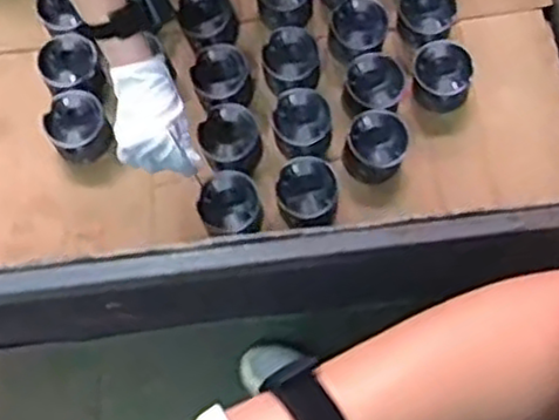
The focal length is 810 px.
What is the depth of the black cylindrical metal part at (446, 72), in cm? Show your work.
Edges: (443, 39), (443, 114)
True span ≈ 11.4 cm
Span in pixels = 114 − 39 = 75 px
Distance from the camera = focal length × true span ÷ span in pixels = 810 × 11.4 ÷ 75 = 123.1 cm
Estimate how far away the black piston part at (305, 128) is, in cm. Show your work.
Edges: (300, 88), (300, 157)
True span ≈ 10.2 cm
Span in pixels = 157 − 88 = 69 px
Distance from the camera = focal length × true span ÷ span in pixels = 810 × 10.2 ÷ 69 = 119.7 cm
